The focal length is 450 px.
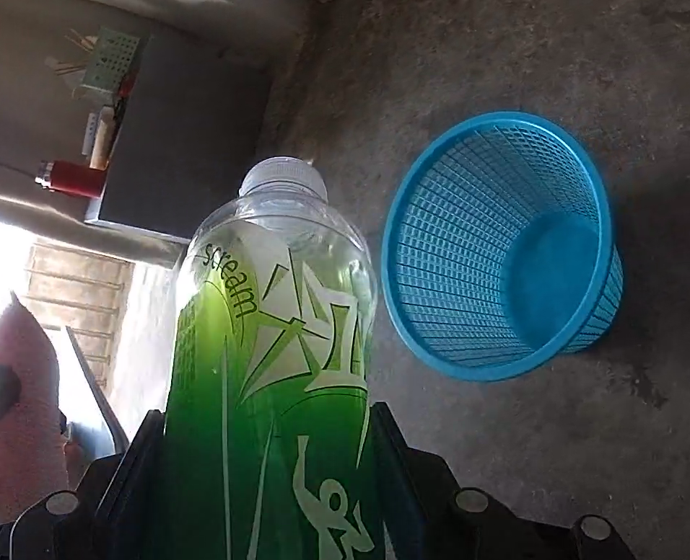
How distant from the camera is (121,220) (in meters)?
1.064

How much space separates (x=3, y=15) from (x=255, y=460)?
63.48 inches

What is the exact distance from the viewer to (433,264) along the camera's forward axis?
51.2 cm

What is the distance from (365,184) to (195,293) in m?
0.797

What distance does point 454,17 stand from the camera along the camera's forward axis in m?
0.766

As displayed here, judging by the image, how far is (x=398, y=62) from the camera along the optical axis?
87.4cm

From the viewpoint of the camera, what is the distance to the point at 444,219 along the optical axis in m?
0.515

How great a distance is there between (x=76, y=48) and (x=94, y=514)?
4.835 ft

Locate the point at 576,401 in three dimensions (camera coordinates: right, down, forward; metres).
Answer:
(0.300, 0.144, 0.500)

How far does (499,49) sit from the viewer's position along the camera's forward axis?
0.678m

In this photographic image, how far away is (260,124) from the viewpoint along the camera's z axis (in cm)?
129.4

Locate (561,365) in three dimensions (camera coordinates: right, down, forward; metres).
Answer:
(0.286, 0.103, 0.529)

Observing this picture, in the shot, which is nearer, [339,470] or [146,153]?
[339,470]

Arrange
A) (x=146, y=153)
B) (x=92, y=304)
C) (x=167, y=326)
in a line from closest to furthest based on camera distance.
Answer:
(x=146, y=153)
(x=167, y=326)
(x=92, y=304)

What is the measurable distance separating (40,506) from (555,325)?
21.27 inches

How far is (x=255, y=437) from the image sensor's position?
0.090 metres

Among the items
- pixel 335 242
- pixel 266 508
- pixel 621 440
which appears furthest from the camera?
pixel 621 440

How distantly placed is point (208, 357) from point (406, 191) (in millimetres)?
420

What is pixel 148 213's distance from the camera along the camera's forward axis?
3.636 ft

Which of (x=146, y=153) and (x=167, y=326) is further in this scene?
(x=167, y=326)

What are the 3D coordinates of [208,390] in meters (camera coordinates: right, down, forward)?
(-0.031, 0.026, 0.098)

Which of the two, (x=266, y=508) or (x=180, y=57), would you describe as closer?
(x=266, y=508)

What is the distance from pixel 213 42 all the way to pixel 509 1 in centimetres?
100.4
